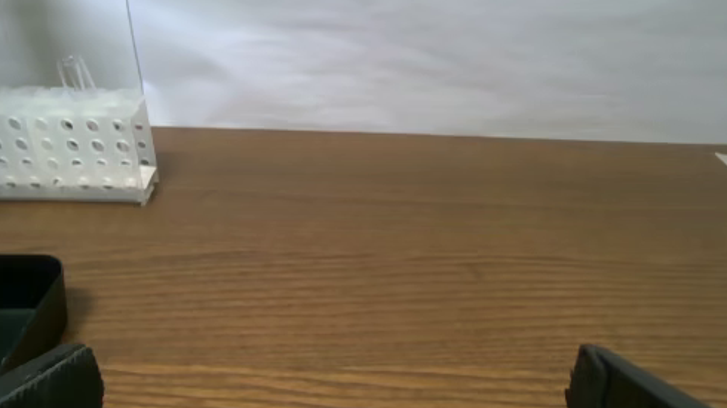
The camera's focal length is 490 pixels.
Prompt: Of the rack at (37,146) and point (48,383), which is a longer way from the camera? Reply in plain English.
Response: My answer is the rack at (37,146).

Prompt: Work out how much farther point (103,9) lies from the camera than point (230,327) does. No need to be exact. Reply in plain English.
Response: 21 cm behind.

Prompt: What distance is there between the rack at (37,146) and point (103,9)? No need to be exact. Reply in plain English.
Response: Looks like 20 cm.

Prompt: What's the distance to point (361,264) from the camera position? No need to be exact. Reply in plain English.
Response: Approximately 40 cm.

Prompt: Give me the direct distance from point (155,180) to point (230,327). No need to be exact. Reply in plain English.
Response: Around 22 cm, point to point.

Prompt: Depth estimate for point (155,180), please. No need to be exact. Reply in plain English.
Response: Around 48 cm.

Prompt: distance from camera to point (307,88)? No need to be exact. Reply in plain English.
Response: That's 60 cm.

